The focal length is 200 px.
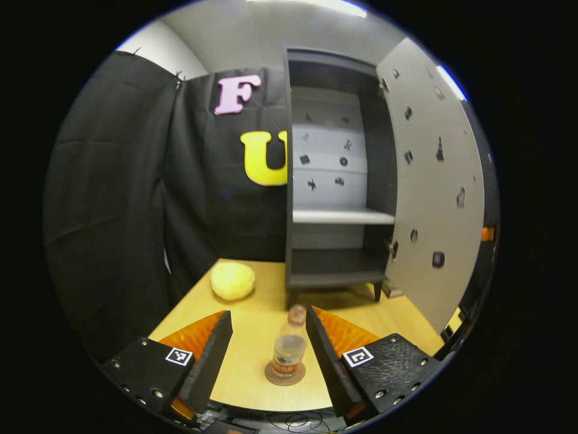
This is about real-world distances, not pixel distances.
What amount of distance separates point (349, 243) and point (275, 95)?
0.982 m

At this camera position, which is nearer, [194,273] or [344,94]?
[344,94]

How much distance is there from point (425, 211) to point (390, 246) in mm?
190

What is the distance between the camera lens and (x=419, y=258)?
1.184 ft

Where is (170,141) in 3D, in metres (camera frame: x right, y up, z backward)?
(-0.719, 0.539, -0.938)

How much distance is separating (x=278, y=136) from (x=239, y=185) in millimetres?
350

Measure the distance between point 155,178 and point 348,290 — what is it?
1.228 meters

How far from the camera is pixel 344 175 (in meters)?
0.742

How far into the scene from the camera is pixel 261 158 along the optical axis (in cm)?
91.1

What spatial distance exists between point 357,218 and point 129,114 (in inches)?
49.63

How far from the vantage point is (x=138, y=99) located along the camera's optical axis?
64.5 centimetres

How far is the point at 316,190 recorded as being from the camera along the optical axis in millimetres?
754

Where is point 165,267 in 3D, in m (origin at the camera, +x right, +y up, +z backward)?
(-0.797, -0.375, -1.019)

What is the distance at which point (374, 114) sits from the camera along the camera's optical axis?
576 millimetres

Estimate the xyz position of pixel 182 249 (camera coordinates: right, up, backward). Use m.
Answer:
(-0.631, -0.219, -0.997)

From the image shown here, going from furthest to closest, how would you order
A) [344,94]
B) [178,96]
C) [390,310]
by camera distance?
1. [178,96]
2. [344,94]
3. [390,310]

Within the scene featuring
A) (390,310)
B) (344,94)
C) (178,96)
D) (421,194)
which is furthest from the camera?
(178,96)

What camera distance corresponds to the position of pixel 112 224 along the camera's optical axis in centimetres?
65.6

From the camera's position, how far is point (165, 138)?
3.167ft

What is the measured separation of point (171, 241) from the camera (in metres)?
1.032

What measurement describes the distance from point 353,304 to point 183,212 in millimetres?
1027

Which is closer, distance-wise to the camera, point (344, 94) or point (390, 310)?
point (390, 310)
